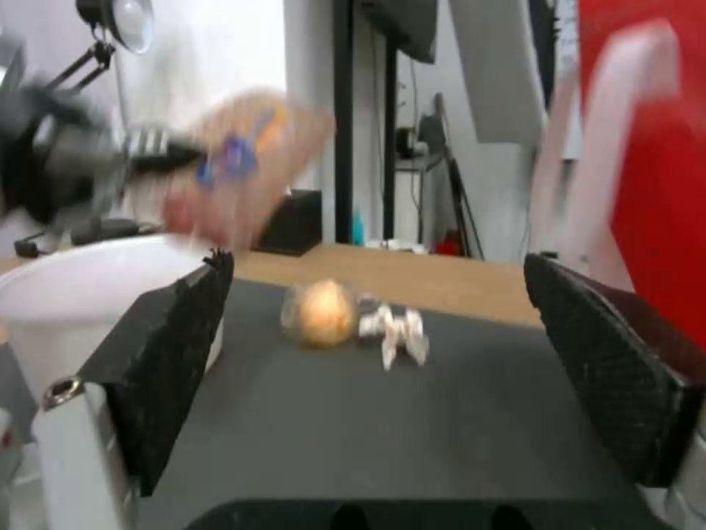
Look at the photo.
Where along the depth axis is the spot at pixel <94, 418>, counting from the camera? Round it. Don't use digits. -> seven centimetres
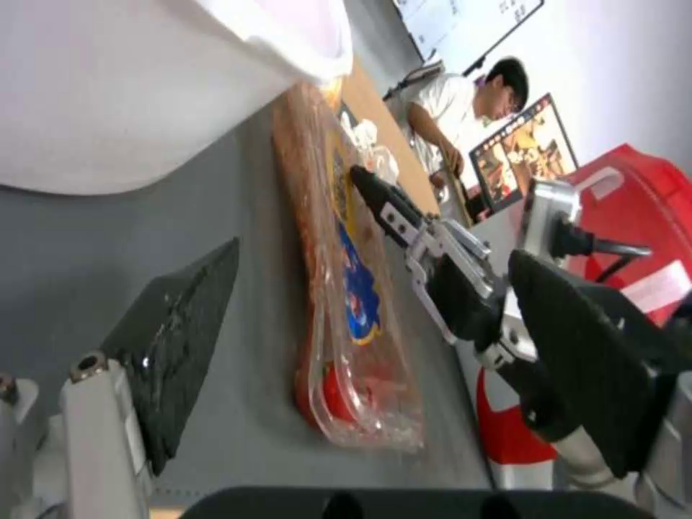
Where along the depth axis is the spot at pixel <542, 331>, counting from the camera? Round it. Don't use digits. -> eleven centimetres
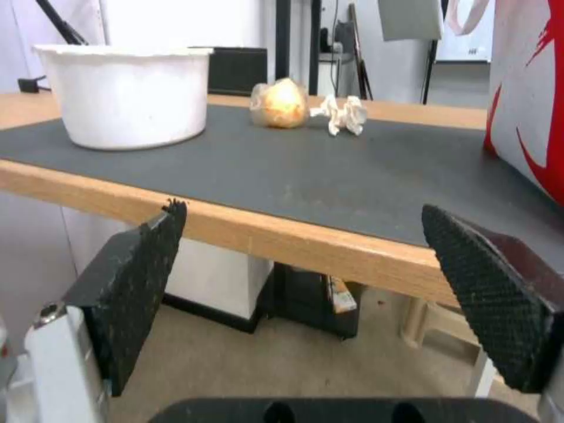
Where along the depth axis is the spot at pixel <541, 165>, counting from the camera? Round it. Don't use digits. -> twenty-six centimetres
